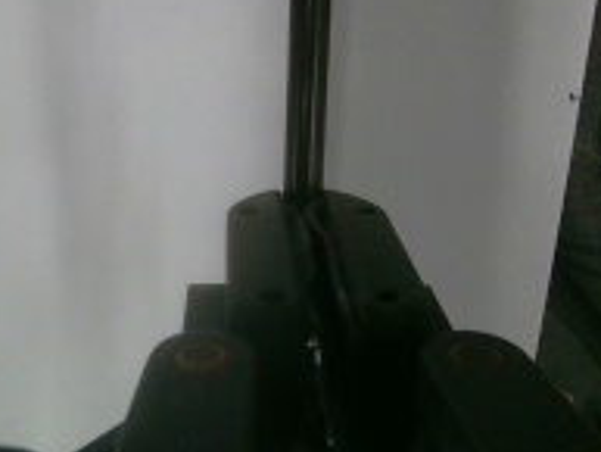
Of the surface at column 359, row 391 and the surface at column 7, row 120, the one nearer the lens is the surface at column 359, row 391.
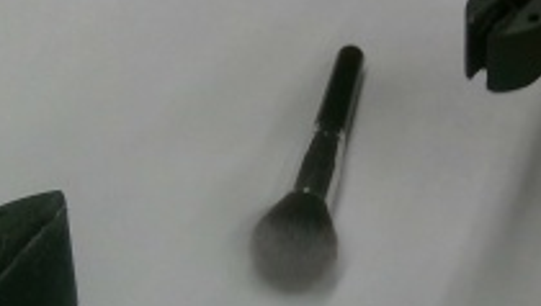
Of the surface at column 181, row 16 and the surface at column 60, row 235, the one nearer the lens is the surface at column 60, row 235.
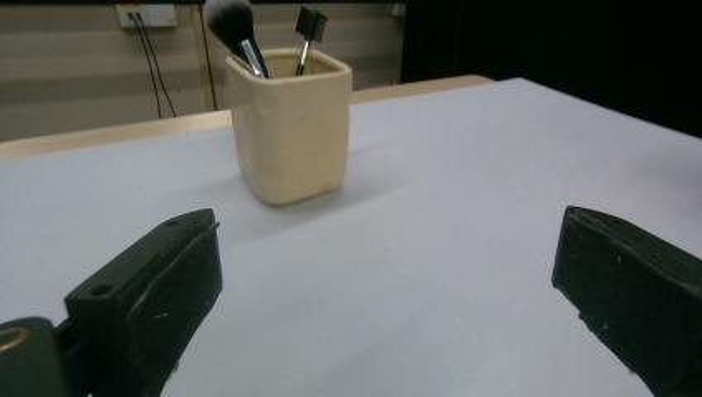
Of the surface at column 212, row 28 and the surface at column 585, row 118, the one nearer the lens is the surface at column 212, row 28.
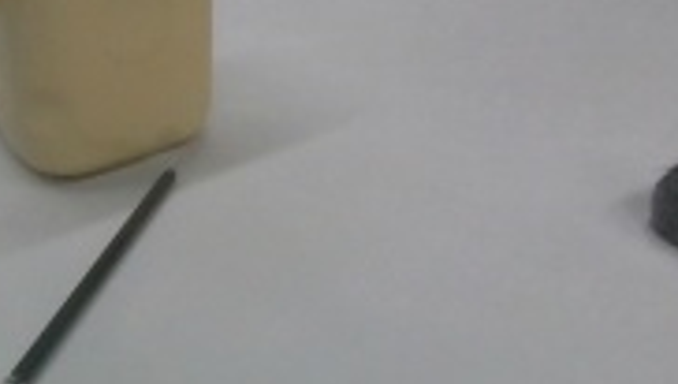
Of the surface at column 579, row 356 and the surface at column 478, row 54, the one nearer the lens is the surface at column 579, row 356.
